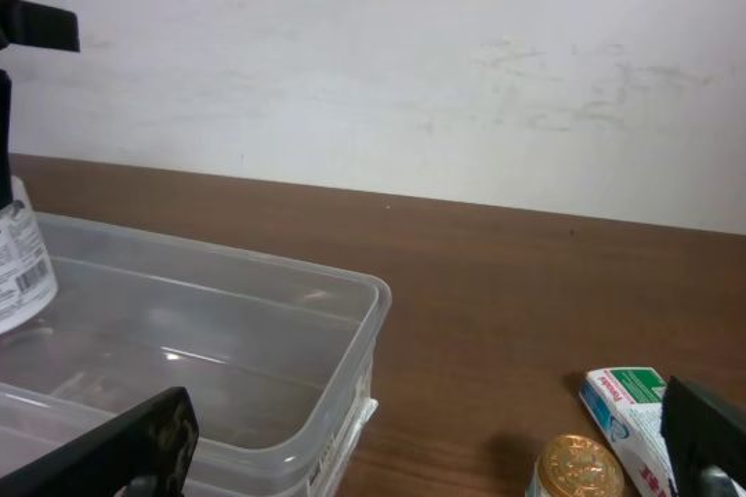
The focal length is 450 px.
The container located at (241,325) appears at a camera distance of 30.8 centimetres.
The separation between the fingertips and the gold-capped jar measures 16.8 centimetres.
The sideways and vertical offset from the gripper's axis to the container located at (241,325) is 11.8 centimetres to the left and 10.6 centimetres down.
